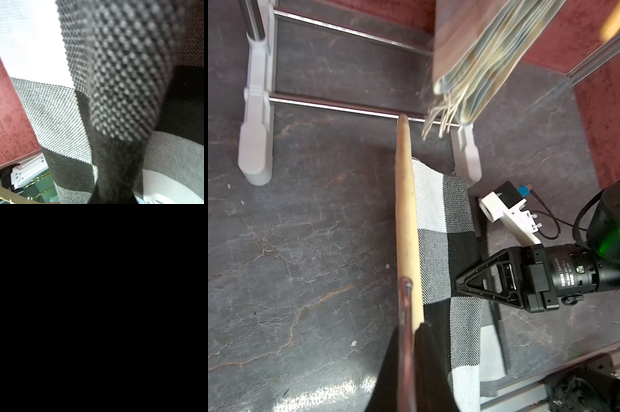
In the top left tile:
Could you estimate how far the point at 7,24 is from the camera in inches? 3.1
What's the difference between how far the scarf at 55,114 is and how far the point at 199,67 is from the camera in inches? 1.0
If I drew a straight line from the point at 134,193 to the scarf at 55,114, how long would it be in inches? 3.8
